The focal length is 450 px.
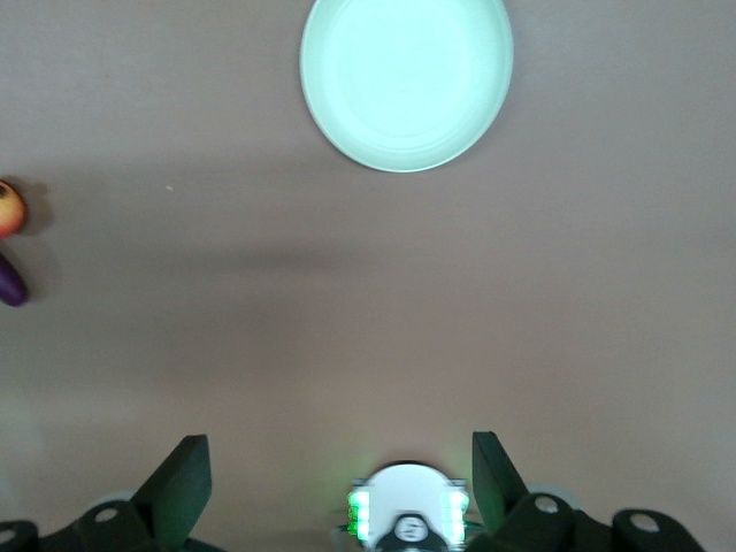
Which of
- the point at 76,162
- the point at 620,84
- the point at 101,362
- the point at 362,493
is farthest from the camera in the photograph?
the point at 362,493

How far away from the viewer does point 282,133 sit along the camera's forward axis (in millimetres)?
529

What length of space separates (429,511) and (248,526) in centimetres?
33.2

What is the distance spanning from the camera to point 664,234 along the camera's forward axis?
55.1 centimetres

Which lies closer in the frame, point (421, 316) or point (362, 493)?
point (421, 316)

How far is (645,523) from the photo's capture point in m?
0.09

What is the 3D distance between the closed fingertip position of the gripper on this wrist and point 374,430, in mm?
548

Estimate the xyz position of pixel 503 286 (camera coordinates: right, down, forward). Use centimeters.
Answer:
(17.5, 1.2, 58.7)

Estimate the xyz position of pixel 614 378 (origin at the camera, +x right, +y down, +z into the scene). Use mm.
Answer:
(348, 144, 631)

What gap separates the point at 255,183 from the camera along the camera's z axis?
1.816ft

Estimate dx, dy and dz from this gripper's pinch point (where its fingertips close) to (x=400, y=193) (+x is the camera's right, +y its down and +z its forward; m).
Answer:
(0.048, -0.163, 0.385)

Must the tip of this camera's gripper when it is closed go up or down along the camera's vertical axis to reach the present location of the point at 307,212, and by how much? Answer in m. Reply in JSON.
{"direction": "up", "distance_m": 0.143}

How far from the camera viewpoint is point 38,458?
0.74 meters

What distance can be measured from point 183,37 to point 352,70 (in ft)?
0.64

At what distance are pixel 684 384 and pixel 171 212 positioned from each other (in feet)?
2.45

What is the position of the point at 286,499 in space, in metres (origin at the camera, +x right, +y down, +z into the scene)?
(-0.141, 0.374, 0.745)

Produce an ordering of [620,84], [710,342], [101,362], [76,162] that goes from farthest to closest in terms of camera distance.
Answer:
[101,362] > [710,342] > [76,162] > [620,84]

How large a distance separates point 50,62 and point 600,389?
0.83 meters

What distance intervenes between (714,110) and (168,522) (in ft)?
2.08

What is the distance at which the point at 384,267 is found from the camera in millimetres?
586

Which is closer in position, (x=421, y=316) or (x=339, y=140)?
(x=339, y=140)

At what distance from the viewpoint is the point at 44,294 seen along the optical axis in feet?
2.05

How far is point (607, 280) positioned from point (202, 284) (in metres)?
0.54

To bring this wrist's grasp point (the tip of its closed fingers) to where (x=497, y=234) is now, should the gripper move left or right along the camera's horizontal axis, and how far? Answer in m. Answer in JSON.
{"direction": "right", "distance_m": 0.171}

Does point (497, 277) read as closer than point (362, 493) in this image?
Yes

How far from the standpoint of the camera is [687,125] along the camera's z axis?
50.4cm

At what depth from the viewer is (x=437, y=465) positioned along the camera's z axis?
27.61 inches
